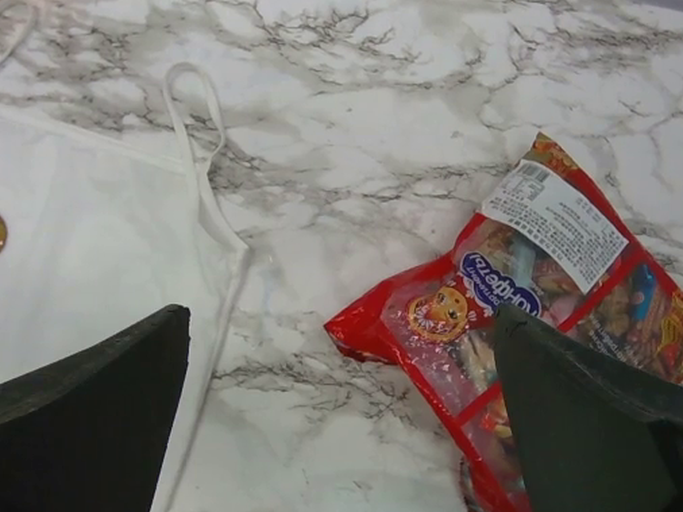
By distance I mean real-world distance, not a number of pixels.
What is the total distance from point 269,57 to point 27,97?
19.2 centimetres

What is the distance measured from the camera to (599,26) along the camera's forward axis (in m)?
0.459

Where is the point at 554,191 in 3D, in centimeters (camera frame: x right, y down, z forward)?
(15.2, -4.6, 37.1)

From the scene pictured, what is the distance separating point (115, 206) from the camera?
0.404 metres

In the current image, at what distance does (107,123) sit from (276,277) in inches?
7.12

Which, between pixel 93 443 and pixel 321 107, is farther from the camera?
pixel 321 107

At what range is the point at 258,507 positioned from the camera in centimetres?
37.3

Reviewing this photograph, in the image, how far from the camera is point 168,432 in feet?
0.447

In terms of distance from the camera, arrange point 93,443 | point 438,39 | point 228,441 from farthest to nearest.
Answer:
point 438,39 > point 228,441 > point 93,443

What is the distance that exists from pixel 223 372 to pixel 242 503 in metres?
0.091

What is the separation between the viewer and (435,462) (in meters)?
0.384

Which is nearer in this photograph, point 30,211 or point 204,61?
point 30,211

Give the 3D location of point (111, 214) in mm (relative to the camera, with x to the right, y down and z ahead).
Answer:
(-173, -32, 403)

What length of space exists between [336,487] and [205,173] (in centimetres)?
24.9

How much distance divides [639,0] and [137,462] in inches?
22.03

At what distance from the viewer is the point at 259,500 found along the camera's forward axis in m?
0.373

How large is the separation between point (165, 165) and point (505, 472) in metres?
0.323

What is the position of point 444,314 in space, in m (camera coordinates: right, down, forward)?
(0.064, 0.036, 0.326)

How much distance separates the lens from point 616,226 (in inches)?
14.59

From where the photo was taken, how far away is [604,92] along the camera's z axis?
447 mm

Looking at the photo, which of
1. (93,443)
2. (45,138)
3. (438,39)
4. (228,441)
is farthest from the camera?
(438,39)

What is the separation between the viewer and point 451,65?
44.3cm

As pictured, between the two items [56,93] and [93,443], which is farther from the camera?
[56,93]
